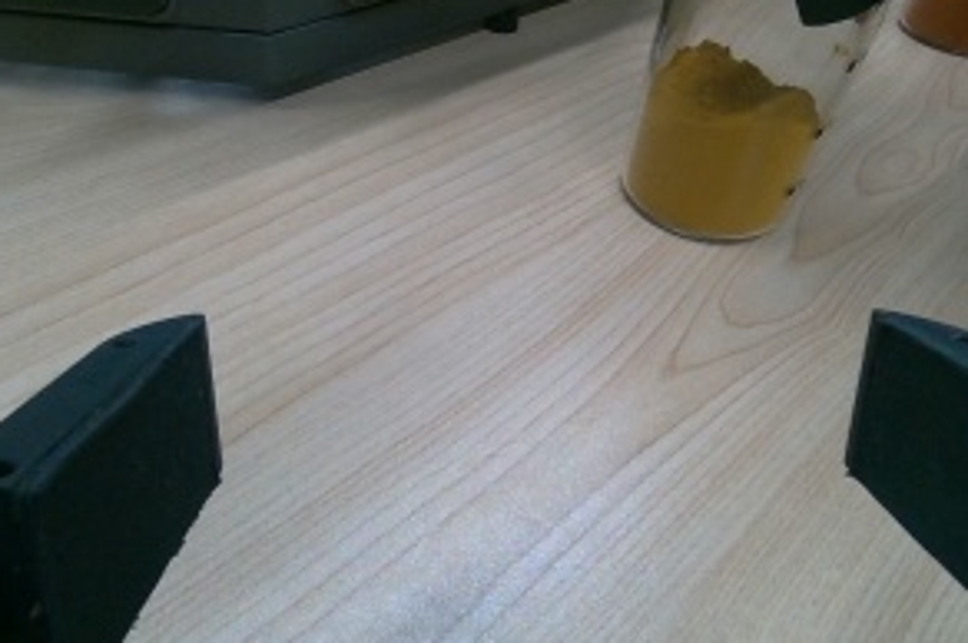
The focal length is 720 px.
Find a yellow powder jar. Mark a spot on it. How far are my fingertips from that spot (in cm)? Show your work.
Where the fingertips would meet: at (519, 350), depth: about 11.4 cm
Yellow powder jar: at (754, 71), depth: about 18.7 cm
Ahead = object depth - fingertip depth = 18.7 - 11.4 = 7.3 cm
Right of the fingertips: about 6.8 cm
Down from the fingertips: about -6.8 cm
Distance = sqrt(ahead^2 + right^2 + down^2) = sqrt(7.3^2 + 6.8^2 + (-6.8)^2) = 12.1 cm
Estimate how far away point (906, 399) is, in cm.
8.2
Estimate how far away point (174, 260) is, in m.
0.21
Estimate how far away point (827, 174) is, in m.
0.27
